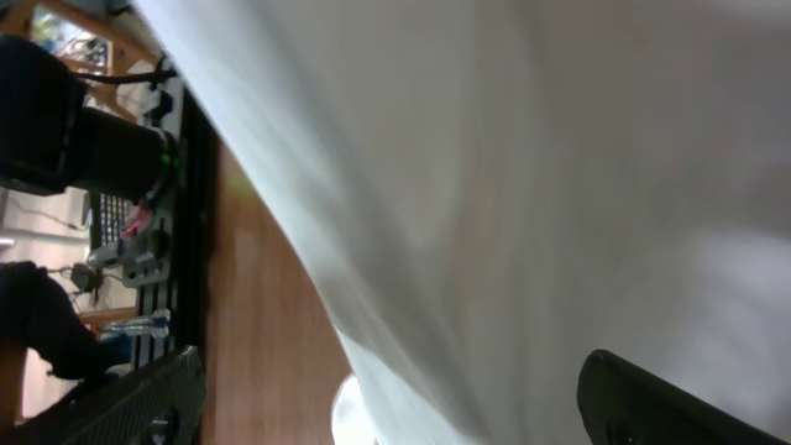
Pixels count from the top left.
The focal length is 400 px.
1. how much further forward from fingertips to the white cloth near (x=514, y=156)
About 140 mm.
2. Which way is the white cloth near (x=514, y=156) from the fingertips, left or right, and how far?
Right by 65 mm.
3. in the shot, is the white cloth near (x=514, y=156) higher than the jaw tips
Yes.
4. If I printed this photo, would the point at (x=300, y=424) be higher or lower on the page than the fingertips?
Lower.
